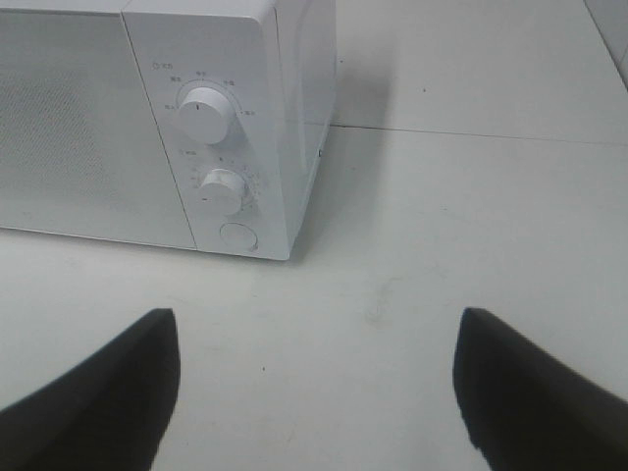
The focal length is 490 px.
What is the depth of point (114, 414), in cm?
8.8
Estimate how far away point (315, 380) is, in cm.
39.7
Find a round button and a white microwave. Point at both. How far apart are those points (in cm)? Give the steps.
Round button: pixel (206, 113), depth: about 33.7 cm
White microwave: pixel (164, 123), depth: about 37.3 cm
Offset across the image: about 4.0 cm
Depth offset = 37.3 - 33.7 = 3.6 cm
Distance = sqrt(offset across the image^2 + depth offset^2) = sqrt(4.0^2 + 3.6^2) = 5.4 cm
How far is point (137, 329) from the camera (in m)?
0.102
